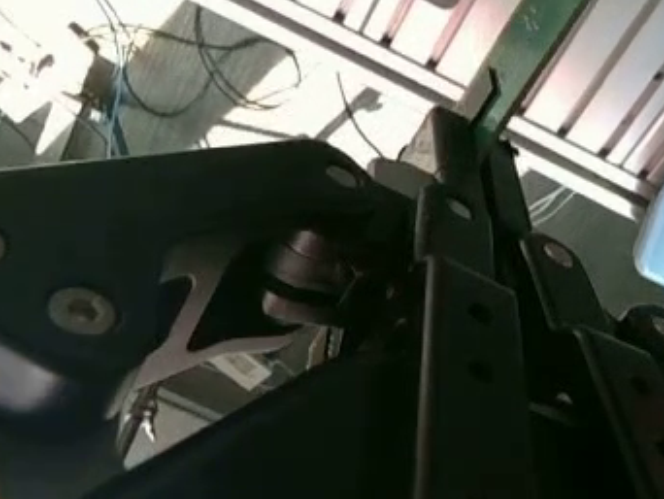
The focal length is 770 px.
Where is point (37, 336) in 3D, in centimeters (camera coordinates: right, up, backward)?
(-2.7, -0.8, -7.4)

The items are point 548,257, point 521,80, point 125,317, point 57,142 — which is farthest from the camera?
point 57,142

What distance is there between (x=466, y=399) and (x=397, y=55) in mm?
534

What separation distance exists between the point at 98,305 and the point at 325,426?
26 mm

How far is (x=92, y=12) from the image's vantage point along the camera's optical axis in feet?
4.913

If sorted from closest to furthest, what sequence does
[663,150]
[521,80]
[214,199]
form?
[214,199], [521,80], [663,150]

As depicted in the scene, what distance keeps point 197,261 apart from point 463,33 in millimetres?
513

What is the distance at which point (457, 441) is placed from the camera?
0.246 ft

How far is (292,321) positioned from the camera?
0.379ft

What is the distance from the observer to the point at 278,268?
114mm

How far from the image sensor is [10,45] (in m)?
1.558

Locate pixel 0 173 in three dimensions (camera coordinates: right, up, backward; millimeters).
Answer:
(-37, 9, -89)

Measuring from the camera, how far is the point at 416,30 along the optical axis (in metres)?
0.574

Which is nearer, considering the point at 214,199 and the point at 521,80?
the point at 214,199

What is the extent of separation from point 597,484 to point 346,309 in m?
0.045

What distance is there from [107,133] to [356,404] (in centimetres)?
158.5

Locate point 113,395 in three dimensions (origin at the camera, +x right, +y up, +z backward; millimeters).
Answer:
(-20, -14, -75)

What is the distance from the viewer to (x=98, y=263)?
84 mm

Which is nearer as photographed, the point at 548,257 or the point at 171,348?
the point at 171,348

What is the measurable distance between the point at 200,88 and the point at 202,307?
1.505 metres

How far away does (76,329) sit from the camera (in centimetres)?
7.7

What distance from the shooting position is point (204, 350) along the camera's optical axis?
0.107 metres

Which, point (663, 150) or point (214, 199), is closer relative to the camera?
point (214, 199)
